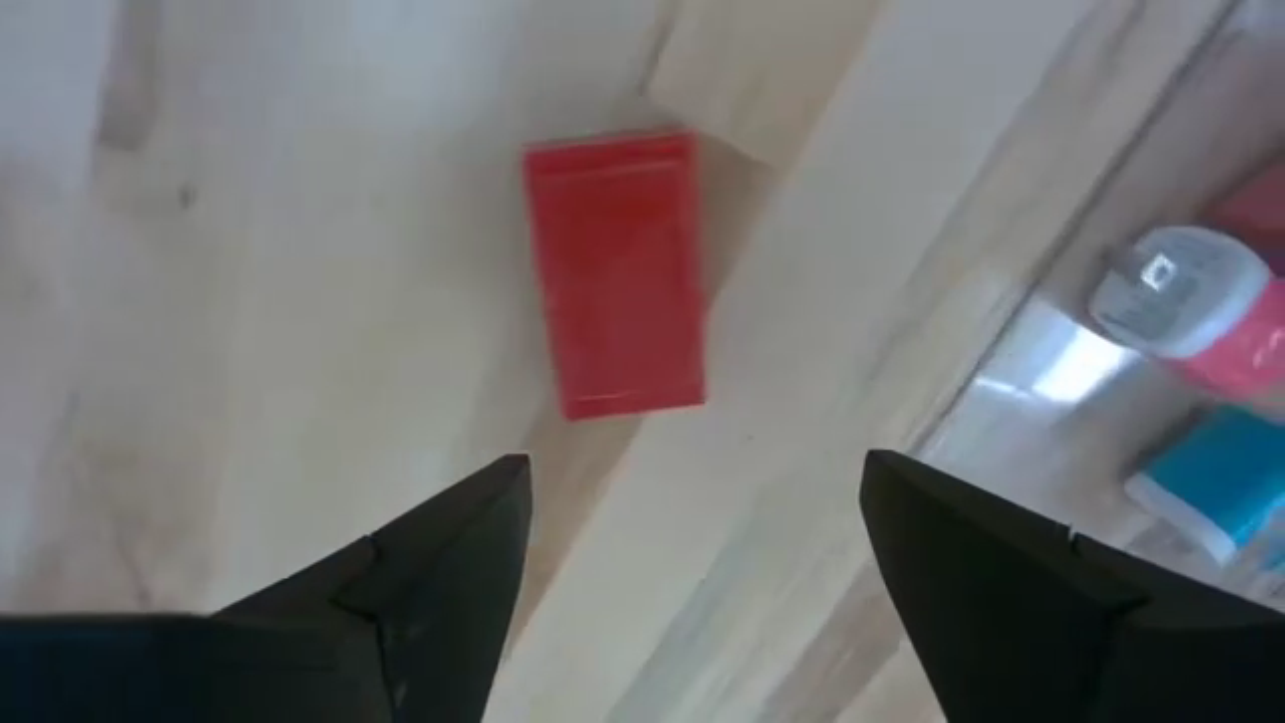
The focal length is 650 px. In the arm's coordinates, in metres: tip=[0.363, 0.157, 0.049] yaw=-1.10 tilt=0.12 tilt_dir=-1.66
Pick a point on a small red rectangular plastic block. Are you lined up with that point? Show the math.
Small red rectangular plastic block: pixel (615, 272)
Spot straight below the gripper: (667, 360)
Gap right in the picture ≈ -0.012 m
Gap up in the picture ≈ 0.022 m
Picture right, in the arm's axes = (cos(yaw), sin(yaw)) = (cos(-1.10), sin(-1.10)) = (0.454, -0.891)
Picture up, in the arm's axes = (-sin(yaw), cos(yaw)) = (0.891, 0.454)
Move = gap right * picture right + gap up * picture up = -0.012 * (0.454, -0.891) + 0.022 * (0.891, 0.454) = (0.014, 0.021) m
New position = tip + move = (0.363, 0.157) + (0.014, 0.021) = (0.377, 0.178) m
Distance to move = sqrt(0.014^2 + 0.021^2) = 0.025 m
Lined up (within 0.02 m)? 0.025 >= 0.02, so no
